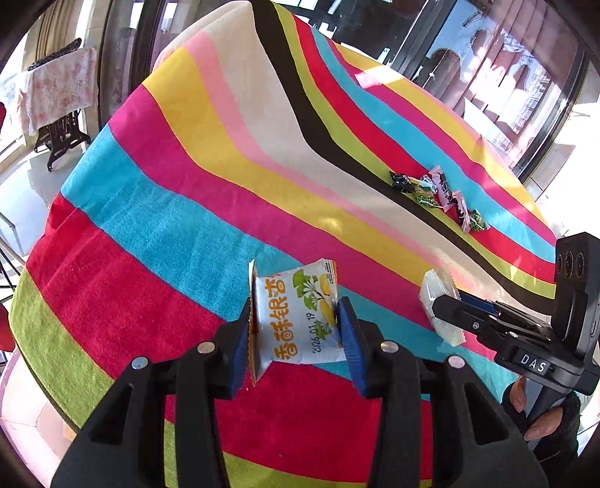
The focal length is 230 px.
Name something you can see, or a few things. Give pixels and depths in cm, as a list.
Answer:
- white ginkgo snack packet (296, 319): 10.0 cm

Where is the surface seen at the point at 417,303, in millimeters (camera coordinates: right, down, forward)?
(108, 52, 188)

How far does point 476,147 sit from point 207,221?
21.06 inches

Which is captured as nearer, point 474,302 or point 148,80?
point 148,80

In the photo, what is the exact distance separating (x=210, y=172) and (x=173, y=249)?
0.092 m

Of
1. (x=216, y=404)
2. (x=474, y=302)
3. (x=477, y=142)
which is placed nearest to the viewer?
(x=216, y=404)

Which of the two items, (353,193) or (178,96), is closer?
(178,96)

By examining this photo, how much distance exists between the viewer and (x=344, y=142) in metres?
0.312

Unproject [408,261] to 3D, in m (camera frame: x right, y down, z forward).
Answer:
(0.113, 0.014, 0.221)

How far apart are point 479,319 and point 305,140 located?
0.878ft

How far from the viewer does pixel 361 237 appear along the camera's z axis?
21.4 cm

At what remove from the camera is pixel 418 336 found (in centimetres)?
16.4

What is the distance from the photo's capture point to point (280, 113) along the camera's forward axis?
9.04 inches

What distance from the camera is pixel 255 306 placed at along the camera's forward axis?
104mm

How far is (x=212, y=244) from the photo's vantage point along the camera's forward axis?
15.1 centimetres

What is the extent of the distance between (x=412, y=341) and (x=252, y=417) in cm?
13.3

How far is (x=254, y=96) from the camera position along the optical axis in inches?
7.76

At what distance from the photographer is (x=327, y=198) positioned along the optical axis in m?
0.233
